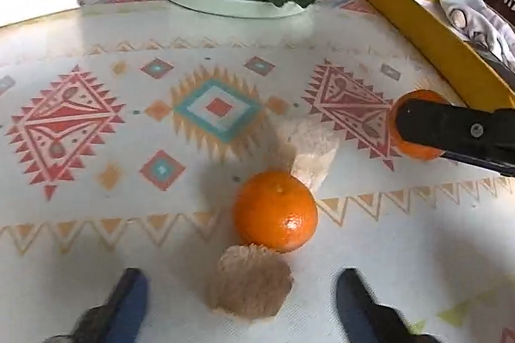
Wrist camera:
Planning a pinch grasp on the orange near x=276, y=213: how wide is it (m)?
I'd say 0.033 m.

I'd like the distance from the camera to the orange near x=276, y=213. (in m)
0.130 m from the camera.

